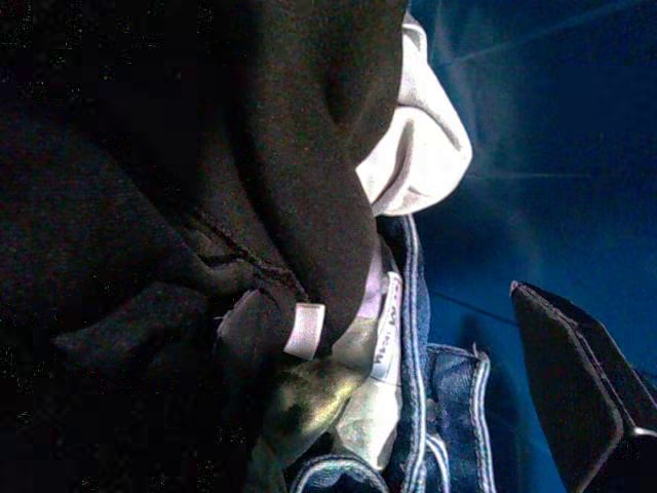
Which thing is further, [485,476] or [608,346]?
[485,476]

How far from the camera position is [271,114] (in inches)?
3.24

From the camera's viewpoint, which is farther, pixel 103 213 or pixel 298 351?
pixel 298 351

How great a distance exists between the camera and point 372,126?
3.89 inches

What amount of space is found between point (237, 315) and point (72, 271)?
3.4 cm

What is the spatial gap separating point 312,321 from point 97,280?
0.054 metres

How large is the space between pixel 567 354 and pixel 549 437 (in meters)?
0.020

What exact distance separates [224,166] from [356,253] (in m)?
0.040

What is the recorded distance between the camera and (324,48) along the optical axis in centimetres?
8.1

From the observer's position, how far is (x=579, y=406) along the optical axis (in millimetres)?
73

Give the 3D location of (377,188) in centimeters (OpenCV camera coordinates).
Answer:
(1.2, -1.6, 11.2)

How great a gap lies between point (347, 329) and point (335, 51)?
0.076 meters

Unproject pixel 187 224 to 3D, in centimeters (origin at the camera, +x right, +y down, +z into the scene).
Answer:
(-3.4, -0.5, 9.6)

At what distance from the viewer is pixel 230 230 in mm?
98

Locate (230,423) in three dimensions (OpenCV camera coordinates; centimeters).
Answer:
(-2.1, 3.6, 8.5)

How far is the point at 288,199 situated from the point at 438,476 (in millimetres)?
96

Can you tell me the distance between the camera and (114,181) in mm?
80

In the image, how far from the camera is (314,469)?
0.344 feet

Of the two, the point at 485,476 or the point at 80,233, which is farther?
the point at 485,476

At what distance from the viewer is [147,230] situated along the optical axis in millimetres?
87

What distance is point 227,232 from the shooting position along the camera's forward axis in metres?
0.098
